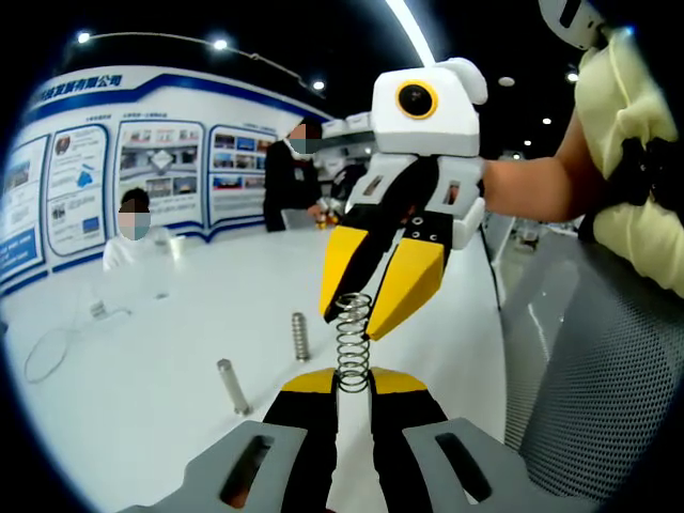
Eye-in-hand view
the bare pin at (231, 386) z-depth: 140 millimeters
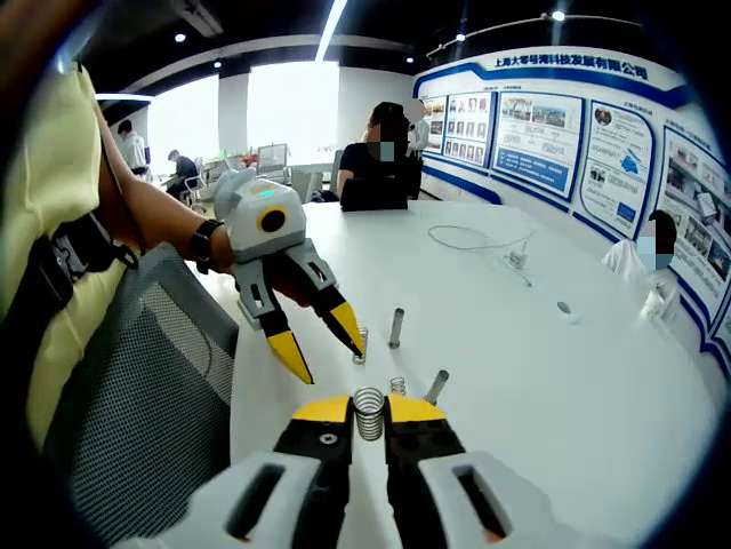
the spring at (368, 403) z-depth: 112 millimeters
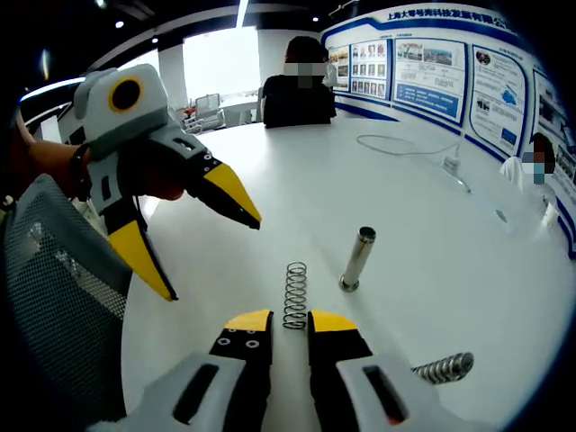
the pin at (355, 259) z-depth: 116 millimeters
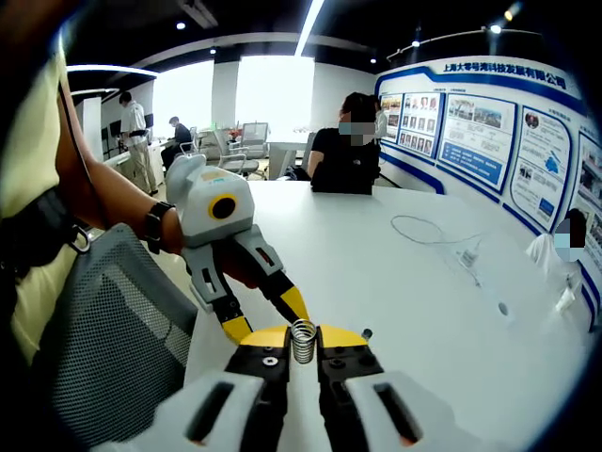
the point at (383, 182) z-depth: 3719 millimeters
